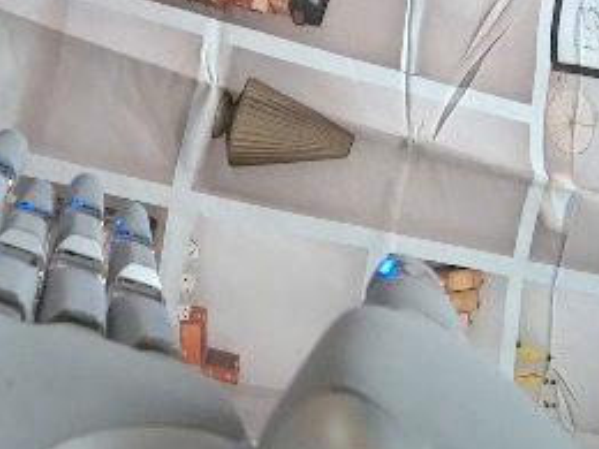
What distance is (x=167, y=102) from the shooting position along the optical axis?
42.7 centimetres

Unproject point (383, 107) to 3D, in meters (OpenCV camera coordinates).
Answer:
(0.074, -0.105, 0.519)

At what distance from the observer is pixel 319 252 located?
50.2 cm

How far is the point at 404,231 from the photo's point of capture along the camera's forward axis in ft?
1.77

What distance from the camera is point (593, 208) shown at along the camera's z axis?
623 mm

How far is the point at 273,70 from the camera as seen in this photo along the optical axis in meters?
0.47

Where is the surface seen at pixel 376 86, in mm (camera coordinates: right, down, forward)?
(68, -123, 518)

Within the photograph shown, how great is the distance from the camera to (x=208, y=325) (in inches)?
17.68

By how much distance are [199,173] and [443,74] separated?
26.5 cm

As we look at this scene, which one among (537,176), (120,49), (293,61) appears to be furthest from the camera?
(537,176)

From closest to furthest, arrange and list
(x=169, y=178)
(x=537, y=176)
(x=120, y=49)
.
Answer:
(x=120, y=49) → (x=169, y=178) → (x=537, y=176)

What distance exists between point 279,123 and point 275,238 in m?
0.10

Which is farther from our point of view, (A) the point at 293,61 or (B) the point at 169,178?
(A) the point at 293,61

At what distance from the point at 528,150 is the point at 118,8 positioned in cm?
43.0

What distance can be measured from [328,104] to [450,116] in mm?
133

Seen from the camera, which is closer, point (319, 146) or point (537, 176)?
point (319, 146)

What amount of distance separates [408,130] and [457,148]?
5.5cm

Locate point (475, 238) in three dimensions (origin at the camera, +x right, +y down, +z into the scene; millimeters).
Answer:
(166, 11, 571)

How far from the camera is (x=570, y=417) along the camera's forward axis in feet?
1.99

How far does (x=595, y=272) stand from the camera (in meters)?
0.63

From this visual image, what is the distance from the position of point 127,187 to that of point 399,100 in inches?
10.79

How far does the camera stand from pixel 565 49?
0.62 meters

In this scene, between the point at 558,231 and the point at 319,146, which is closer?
the point at 319,146
